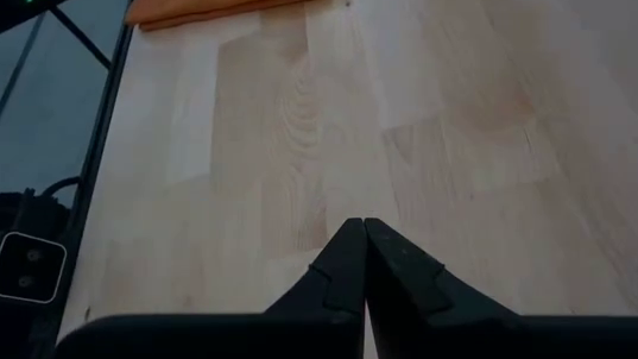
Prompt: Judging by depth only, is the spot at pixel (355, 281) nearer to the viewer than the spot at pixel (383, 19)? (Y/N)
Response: Y.

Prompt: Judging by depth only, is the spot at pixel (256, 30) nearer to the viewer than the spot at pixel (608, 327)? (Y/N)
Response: N.

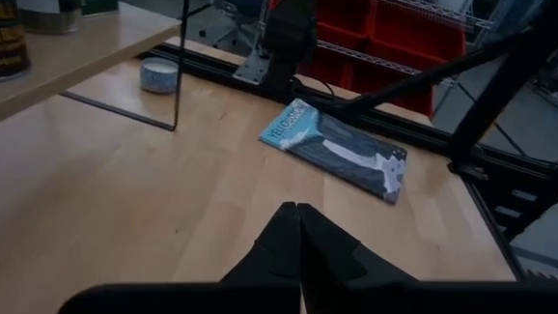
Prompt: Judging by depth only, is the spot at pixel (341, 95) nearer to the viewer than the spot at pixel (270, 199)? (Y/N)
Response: N.

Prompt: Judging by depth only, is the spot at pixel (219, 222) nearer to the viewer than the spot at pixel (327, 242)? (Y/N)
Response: N.

